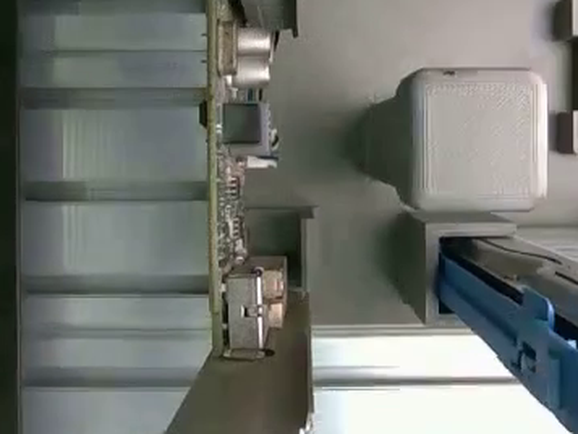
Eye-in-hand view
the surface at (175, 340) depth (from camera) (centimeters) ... 27.8
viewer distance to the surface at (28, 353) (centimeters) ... 27.7
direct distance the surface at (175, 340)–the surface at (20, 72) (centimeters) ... 12.9
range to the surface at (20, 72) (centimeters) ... 25.4
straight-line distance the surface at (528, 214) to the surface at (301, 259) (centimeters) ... 10.4
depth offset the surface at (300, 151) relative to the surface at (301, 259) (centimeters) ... 3.6
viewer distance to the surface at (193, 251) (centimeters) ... 27.4
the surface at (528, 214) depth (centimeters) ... 26.6
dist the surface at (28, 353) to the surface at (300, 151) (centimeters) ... 14.3
